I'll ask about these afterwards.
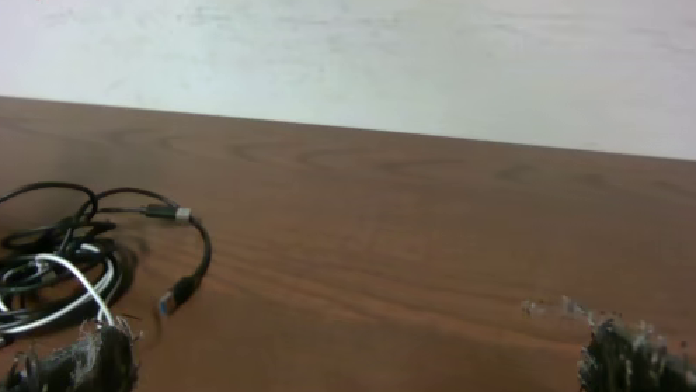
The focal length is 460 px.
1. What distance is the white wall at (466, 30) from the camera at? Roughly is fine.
54 centimetres
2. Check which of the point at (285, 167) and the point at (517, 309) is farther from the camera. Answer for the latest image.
The point at (285, 167)
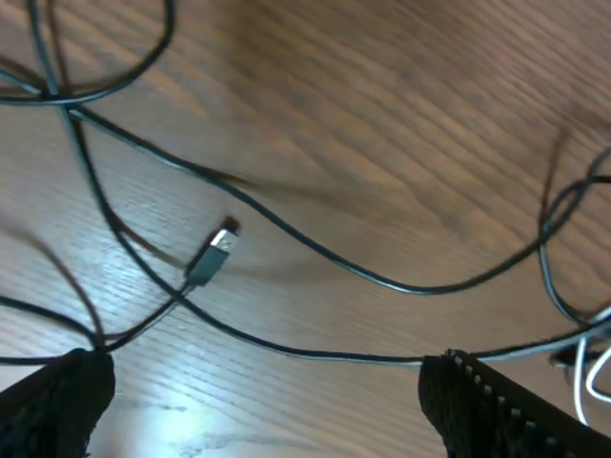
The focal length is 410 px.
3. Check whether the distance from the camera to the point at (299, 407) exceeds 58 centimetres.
No
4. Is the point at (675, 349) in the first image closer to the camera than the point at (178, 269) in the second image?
No
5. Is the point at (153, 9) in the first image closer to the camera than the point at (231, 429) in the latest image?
No
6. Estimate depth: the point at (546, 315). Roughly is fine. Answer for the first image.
33 centimetres
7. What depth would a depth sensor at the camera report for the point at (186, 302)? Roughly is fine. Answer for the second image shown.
25 centimetres
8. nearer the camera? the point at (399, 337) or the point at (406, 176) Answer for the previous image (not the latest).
The point at (399, 337)
